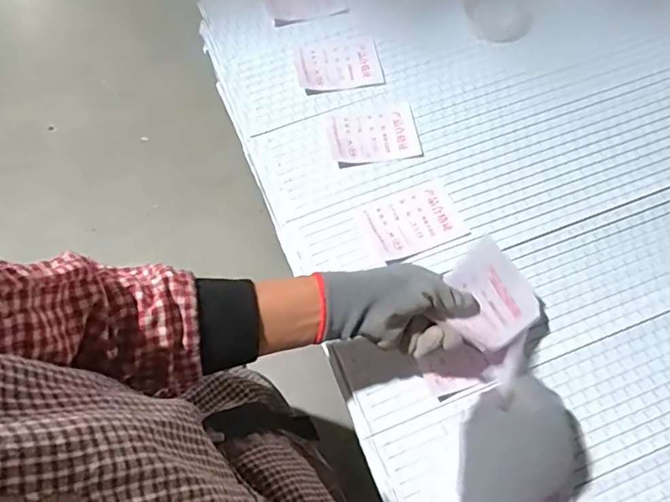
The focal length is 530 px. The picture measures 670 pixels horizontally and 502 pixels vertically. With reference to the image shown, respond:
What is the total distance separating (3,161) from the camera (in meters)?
1.709

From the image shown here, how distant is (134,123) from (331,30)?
127.6 cm

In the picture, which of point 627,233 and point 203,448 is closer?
point 203,448

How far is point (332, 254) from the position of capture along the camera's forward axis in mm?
573

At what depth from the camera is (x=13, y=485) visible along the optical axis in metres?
0.190

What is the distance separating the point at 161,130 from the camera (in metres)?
1.789

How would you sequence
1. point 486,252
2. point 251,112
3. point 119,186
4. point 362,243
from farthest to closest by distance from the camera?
point 119,186, point 251,112, point 362,243, point 486,252

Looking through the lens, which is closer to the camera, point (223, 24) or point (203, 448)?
point (203, 448)

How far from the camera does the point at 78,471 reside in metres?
0.214

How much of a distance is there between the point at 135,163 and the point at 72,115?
10.52 inches

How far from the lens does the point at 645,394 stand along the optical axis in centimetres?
51.3

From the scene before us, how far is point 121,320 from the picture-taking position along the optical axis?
362 mm

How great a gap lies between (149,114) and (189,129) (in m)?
0.136

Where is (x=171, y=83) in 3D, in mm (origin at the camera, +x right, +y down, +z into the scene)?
(-558, -574, 1818)

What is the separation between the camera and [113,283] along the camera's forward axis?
0.370m

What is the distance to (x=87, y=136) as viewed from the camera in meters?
1.730

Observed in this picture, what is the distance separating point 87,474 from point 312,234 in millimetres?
390

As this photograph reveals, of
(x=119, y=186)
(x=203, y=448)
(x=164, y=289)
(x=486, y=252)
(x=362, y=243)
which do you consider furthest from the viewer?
(x=119, y=186)

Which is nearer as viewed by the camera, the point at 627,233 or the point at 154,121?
the point at 627,233

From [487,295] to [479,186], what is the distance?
0.154 m

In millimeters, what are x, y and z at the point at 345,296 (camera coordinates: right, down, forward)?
(8, 37, 424)

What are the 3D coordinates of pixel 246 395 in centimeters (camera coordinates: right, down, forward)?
(-8.7, 14.4, 52.7)

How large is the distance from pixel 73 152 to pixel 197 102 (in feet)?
1.411
